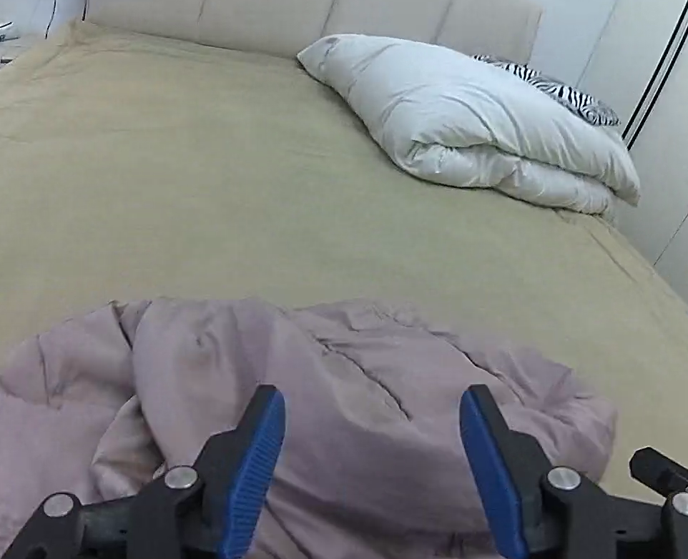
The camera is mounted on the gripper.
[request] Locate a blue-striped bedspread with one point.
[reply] I can't tell, because I don't see any blue-striped bedspread.
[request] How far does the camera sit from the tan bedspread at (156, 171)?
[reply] The scene depth at the tan bedspread at (156, 171) is 57.2 cm.
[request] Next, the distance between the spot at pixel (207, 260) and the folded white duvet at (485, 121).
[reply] The folded white duvet at (485, 121) lies at a distance from the spot at pixel (207, 260) of about 65.7 cm.
